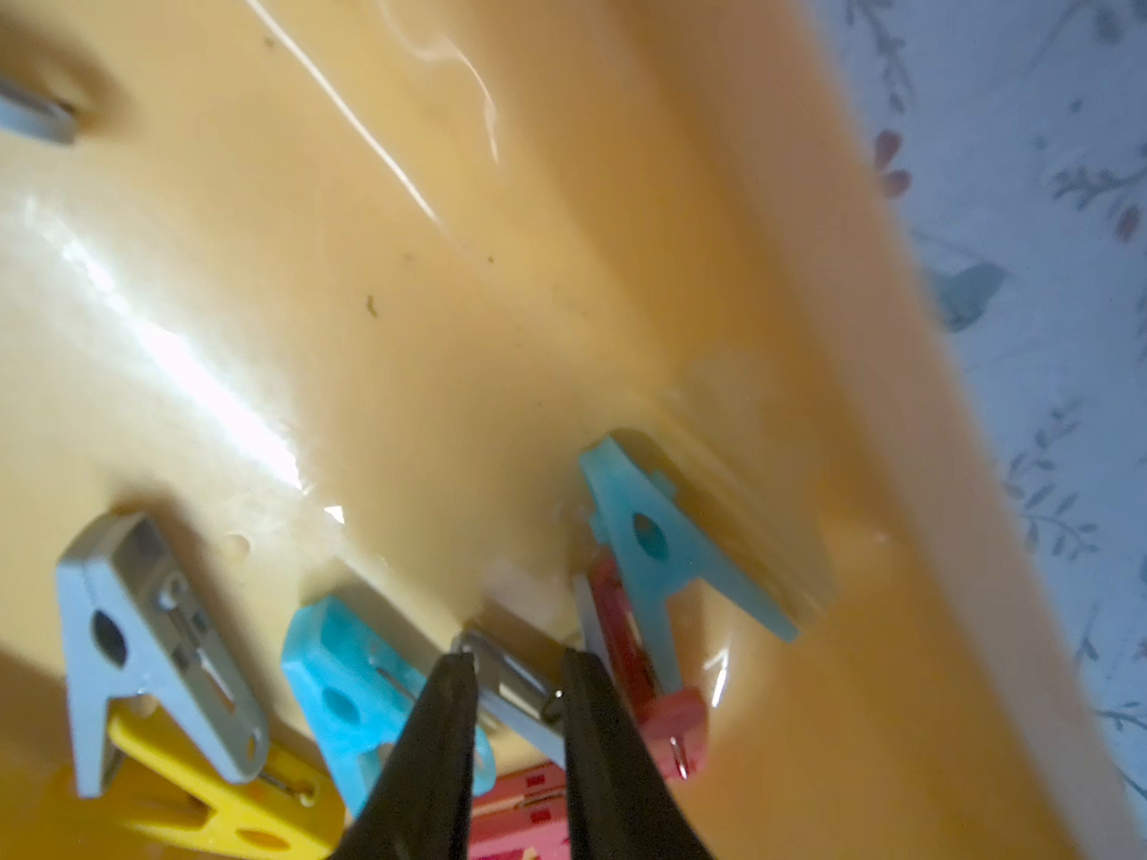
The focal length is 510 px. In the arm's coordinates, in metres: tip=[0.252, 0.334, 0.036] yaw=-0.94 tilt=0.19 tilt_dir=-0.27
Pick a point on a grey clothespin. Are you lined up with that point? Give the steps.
Grey clothespin: pixel (139, 636)
Spot straight below the gripper: (510, 626)
Offset right in the picture ≈ -0.062 m
Offset up in the picture ≈ 0.018 m
Picture right, in the arm's axes = (cos(yaw), sin(yaw)) = (cos(-0.94), sin(-0.94)) = (0.590, -0.808)
Picture up, in the arm's axes = (-sin(yaw), cos(yaw)) = (0.808, 0.590)
Move = offset right × picture right + offset up × picture up = -0.062 × (0.590, -0.808) + 0.018 × (0.808, 0.590) = (-0.022, 0.061) m
New position = tip + move = (0.252, 0.334) + (-0.022, 0.061) = (0.230, 0.395) m
Distance to move = √((-0.022)² + 0.061²) = 0.065 m
Lined up (within 0.02 m)? 0.065 ≥ 0.02, so no
